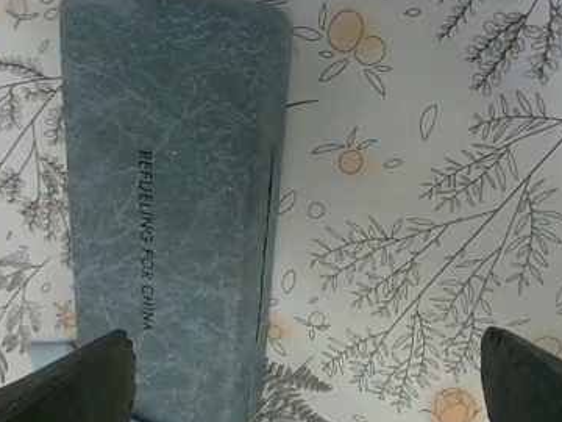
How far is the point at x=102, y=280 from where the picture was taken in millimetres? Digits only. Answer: 219
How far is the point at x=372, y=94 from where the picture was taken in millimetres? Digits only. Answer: 203
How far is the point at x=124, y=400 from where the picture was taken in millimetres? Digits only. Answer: 138
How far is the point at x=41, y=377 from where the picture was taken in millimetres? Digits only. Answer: 110
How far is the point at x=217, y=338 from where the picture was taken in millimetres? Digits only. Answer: 211
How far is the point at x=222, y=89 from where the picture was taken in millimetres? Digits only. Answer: 181
